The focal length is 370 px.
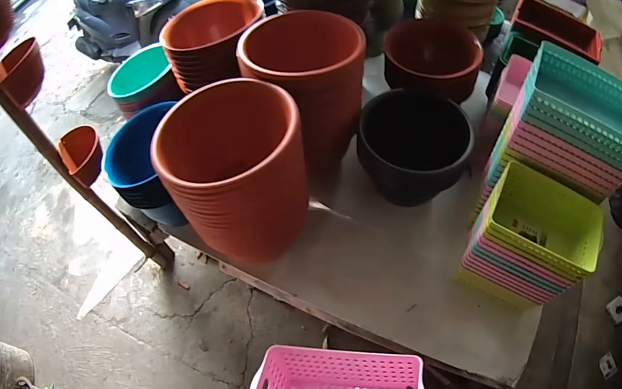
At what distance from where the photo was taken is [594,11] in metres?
2.479

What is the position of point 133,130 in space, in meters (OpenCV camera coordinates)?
(-0.534, -0.207, 0.989)

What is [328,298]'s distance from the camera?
97.1 cm

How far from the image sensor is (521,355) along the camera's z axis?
0.817 metres

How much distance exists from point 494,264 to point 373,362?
0.399 m

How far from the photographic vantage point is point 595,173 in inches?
24.17

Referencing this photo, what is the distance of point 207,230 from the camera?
84.3 centimetres

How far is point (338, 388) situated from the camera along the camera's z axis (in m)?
0.596

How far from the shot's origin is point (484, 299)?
2.944 feet

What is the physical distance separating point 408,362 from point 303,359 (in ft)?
0.616

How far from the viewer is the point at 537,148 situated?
67.5 centimetres

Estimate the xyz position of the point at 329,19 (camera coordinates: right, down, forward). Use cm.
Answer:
(2.7, -43.8, 84.0)

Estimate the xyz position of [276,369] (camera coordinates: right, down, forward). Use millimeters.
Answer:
(-72, 313, 612)

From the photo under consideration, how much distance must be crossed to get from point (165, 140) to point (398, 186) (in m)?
0.598

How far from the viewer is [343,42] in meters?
0.824
